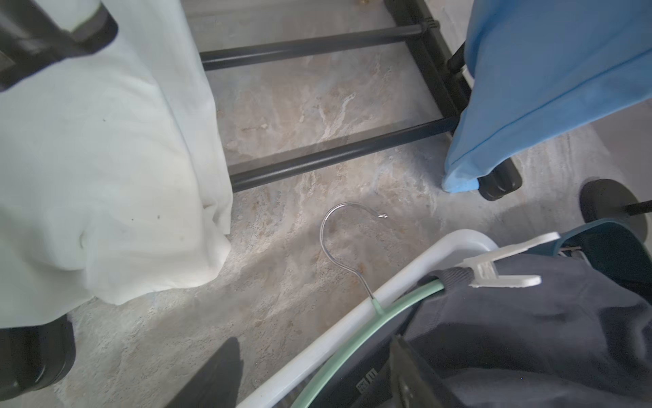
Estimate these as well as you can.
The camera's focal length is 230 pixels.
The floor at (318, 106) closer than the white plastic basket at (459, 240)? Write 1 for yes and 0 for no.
0
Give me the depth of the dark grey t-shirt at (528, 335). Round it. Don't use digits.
Eighteen centimetres.
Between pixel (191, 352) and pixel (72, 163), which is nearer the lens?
Pixel (72, 163).
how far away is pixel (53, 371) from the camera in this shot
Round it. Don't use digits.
Nineteen centimetres.
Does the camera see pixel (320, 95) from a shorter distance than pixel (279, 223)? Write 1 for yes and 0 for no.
0
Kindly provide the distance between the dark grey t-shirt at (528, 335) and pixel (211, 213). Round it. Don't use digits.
Twenty-nine centimetres.
